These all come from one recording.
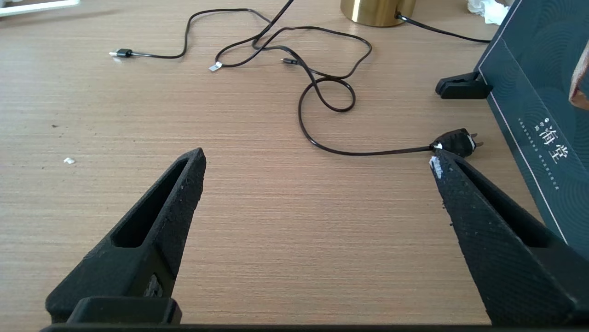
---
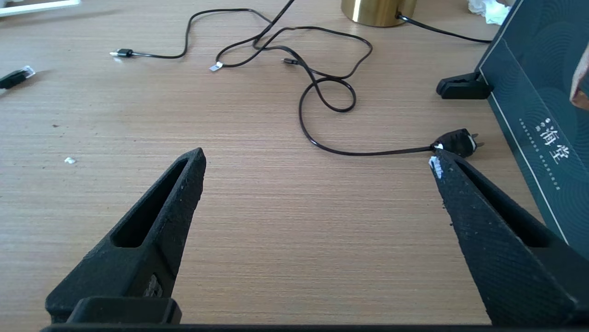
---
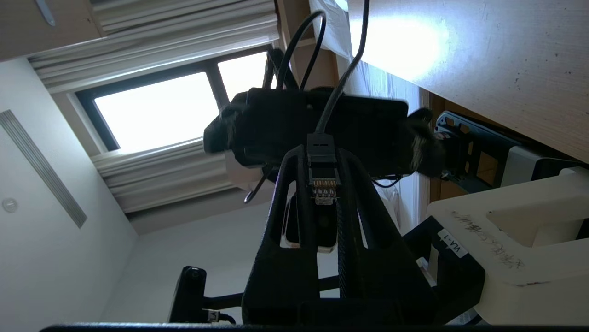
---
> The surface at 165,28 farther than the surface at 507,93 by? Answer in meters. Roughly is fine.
1.77 m more distance.
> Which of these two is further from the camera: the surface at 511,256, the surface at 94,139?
My answer is the surface at 94,139.
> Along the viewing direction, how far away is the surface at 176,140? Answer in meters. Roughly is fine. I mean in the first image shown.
It's 0.35 m away.
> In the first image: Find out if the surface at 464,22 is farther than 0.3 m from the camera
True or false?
true
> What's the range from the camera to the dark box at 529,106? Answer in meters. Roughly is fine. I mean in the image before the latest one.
I'd say 0.32 m.
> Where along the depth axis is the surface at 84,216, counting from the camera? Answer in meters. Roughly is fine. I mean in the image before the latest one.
About 0.29 m.
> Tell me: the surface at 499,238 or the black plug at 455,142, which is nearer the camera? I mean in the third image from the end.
The surface at 499,238 is in front.
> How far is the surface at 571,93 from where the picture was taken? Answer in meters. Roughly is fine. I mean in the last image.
0.37 m or so.
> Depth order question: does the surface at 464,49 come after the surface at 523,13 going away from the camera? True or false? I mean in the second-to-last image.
true
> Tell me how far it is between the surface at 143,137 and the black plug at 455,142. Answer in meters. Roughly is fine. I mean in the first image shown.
Roughly 0.36 m in a straight line.
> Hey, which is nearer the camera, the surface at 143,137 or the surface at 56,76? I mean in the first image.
The surface at 143,137 is closer.
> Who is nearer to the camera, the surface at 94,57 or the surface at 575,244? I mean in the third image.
The surface at 575,244 is nearer.
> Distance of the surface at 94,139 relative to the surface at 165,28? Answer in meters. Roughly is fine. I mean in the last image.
approx 1.12 m
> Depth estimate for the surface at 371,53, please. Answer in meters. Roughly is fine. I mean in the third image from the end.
0.44 m or so.
